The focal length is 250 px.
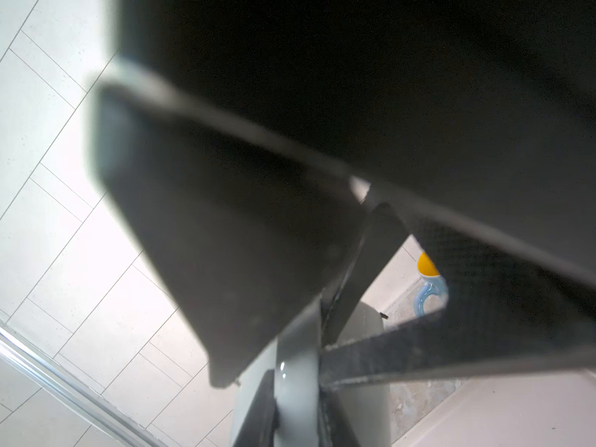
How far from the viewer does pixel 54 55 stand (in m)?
0.460

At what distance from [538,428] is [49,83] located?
840mm

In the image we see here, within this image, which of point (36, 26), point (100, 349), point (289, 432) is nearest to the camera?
point (289, 432)

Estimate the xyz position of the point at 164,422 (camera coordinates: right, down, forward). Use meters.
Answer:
(-0.322, 0.451, 0.581)

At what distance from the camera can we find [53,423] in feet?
1.539

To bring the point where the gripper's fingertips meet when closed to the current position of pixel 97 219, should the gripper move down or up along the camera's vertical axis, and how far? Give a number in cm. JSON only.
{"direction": "up", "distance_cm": 6.1}

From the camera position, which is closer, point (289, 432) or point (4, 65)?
point (289, 432)

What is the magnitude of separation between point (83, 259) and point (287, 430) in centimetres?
63.7

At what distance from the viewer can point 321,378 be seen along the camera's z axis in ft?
0.241

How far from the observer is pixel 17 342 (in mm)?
518

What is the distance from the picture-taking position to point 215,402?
575 millimetres

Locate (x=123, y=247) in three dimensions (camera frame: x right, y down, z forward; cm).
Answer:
(-36.5, 4.7, 51.8)

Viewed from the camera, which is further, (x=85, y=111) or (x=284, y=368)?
(x=85, y=111)

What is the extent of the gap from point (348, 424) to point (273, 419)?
0.067 feet

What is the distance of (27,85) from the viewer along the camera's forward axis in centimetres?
46.8

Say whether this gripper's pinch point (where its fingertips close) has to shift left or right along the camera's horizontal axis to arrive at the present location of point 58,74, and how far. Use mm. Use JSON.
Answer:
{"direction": "left", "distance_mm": 437}

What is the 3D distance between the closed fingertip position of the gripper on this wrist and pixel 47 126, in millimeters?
653

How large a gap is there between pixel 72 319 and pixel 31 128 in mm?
373

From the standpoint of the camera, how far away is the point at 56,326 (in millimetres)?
542

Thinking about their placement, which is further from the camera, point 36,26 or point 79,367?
point 79,367

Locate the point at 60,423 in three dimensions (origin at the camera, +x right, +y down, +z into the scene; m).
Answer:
(-0.473, 0.373, 0.475)

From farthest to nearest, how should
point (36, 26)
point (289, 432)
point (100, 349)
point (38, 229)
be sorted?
point (100, 349) → point (38, 229) → point (36, 26) → point (289, 432)

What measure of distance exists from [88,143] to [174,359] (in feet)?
1.503

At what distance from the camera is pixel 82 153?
486mm

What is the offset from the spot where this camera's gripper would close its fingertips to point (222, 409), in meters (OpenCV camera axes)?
(-0.178, 0.361, 0.485)

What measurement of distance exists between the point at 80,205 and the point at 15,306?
277mm

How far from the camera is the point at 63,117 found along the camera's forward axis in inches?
18.74
